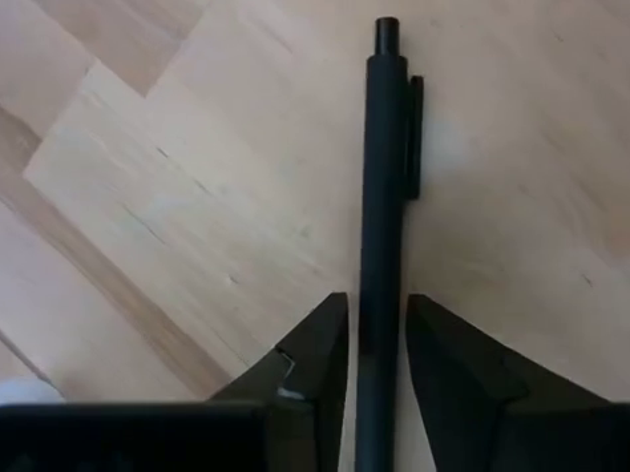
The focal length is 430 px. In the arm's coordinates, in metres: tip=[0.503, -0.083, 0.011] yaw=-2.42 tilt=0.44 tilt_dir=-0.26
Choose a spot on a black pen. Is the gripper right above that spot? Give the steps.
Black pen: at (383, 180)
Where the gripper would land: (378, 311)
Offset right in the image ≈ 0.004 m
Offset up in the image ≈ 0.031 m
Image right, in the arm's axes = (cos(yaw), sin(yaw)) = (cos(-2.42), sin(-2.42)) = (-0.751, -0.661)
Image up, in the arm's axes = (-sin(yaw), cos(yaw)) = (0.661, -0.751)
Move = offset right × image right + offset up × image up = 0.004 × (-0.751, -0.661) + 0.031 × (0.661, -0.751) = (0.017, -0.026) m
New position = tip + move = (0.503, -0.083) + (0.017, -0.026) = (0.520, -0.109) m
Length of the move = √(0.017² + (-0.026)²) = 0.031 m
Lined up (within 0.02 m)? 0.031 ≥ 0.02, so no
